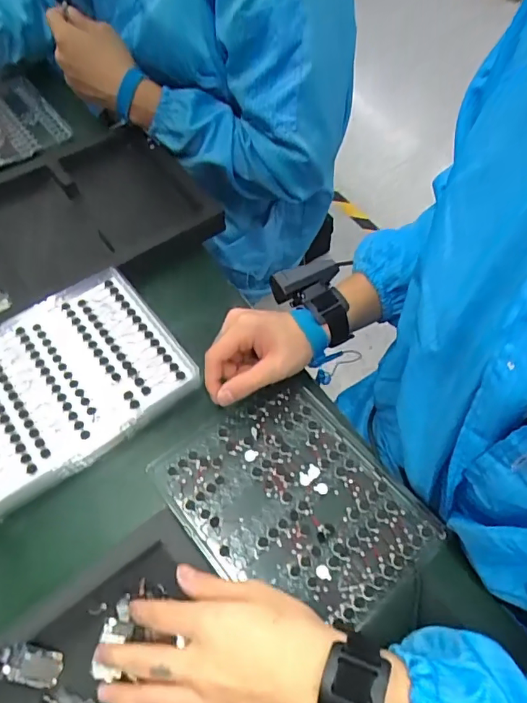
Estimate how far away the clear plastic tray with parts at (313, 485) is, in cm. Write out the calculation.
Edge pixels: (205, 425), (372, 611)
Actual size ≈ 22.5 cm
Apparent size = √((372 − 205)² + (611 − 425)²) = 250 px
Focal length ≈ 490 px
Distance = focal length × actual size ÷ apparent size = 490 × 22.5 ÷ 250 = 44.1 cm
